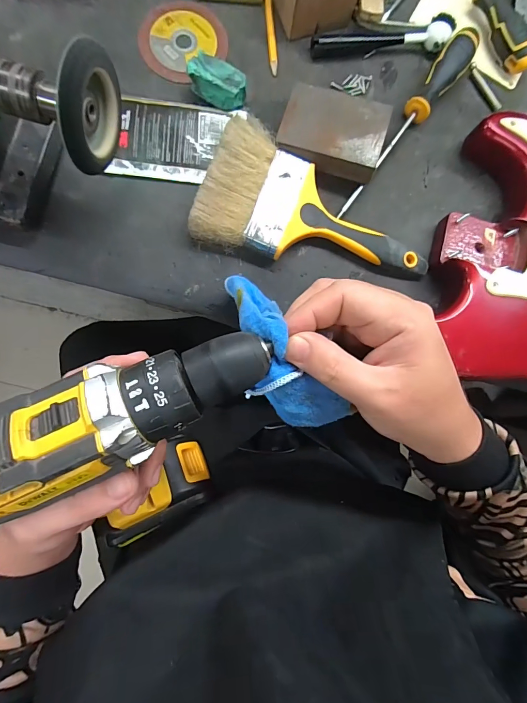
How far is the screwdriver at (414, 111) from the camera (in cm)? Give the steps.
Edges: (477, 31), (337, 215)
Actual size across the view: about 23.7 cm
Apparent size = sqrt((477 - 337)^2 + (215 - 31)^2) = 231 px
Focal length: about 340 px
Distance from the camera = focal length * actual size / apparent size = 340 * 23.7 / 231 = 34.9 cm
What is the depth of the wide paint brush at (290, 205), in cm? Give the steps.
Edges: (188, 212), (427, 268)
Actual size across the view: about 24.0 cm
Apparent size = sqrt((427 - 188)^2 + (268 - 212)^2) = 245 px
Distance from the camera = focal length * actual size / apparent size = 340 * 24.0 / 245 = 33.3 cm
